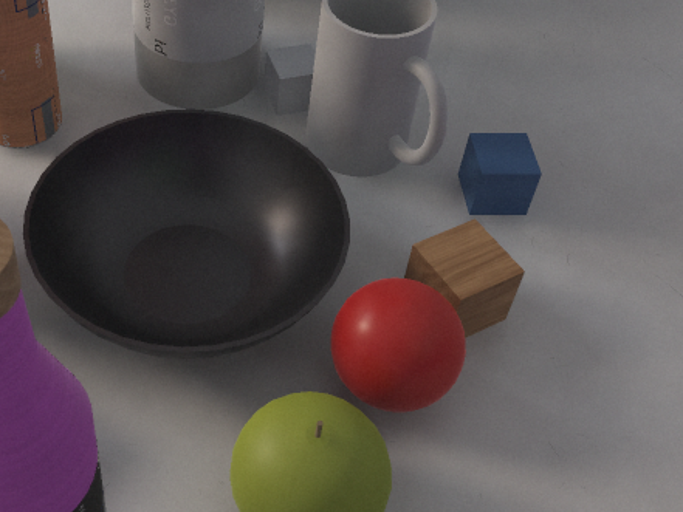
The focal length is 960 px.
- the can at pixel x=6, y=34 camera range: 52.4 cm
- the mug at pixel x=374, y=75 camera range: 55.1 cm
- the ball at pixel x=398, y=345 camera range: 45.8 cm
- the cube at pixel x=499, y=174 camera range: 57.8 cm
